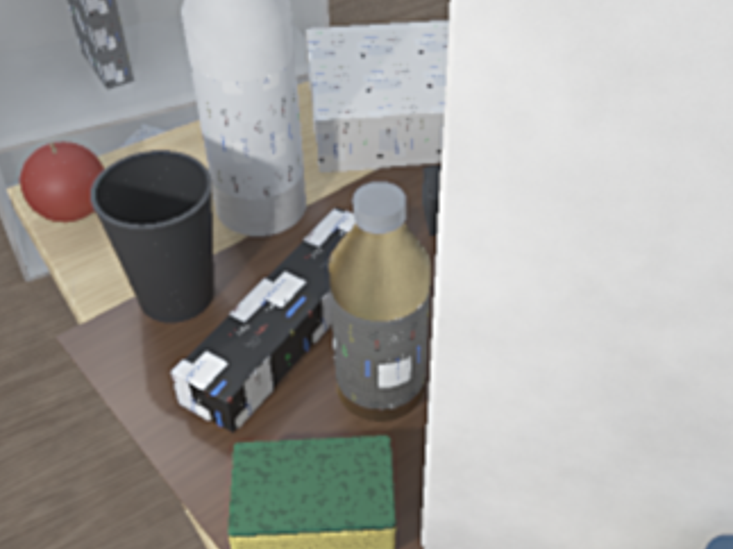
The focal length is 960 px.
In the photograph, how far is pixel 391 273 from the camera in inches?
22.21

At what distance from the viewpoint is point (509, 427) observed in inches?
18.48

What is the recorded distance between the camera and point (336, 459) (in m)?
0.60

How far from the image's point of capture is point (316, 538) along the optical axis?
0.57 m

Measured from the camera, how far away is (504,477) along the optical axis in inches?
19.74

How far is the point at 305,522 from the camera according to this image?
56.6 cm

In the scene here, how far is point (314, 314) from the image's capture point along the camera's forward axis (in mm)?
686

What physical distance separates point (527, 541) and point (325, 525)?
118 mm

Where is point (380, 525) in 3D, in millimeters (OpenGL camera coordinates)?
(8, -148, -564)

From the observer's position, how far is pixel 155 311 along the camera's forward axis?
714 mm

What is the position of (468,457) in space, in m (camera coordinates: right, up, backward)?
(0.053, -0.095, -0.497)

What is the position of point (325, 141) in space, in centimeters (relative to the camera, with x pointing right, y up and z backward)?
(-3.4, 11.3, -81.9)

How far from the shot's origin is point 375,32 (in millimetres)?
893
